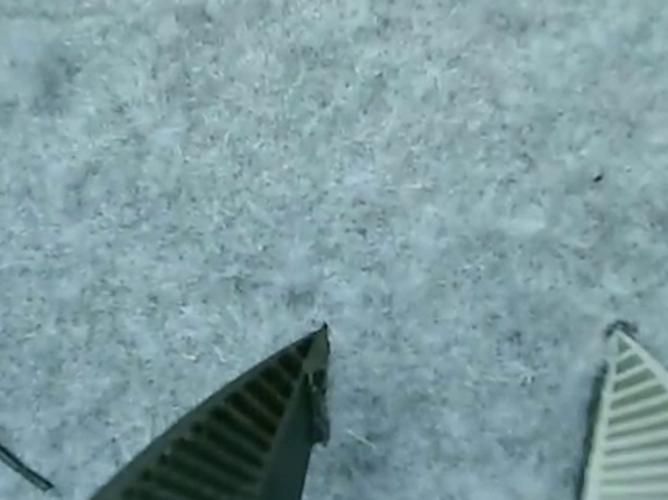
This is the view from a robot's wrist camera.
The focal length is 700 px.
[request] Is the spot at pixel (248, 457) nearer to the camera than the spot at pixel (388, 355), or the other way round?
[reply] spot at pixel (248, 457)
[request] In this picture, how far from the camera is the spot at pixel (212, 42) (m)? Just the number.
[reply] 0.137
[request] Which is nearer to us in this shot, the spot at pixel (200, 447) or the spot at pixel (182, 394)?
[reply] spot at pixel (200, 447)
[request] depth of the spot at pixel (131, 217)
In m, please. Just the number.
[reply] 0.143
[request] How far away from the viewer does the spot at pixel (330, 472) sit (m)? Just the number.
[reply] 0.134
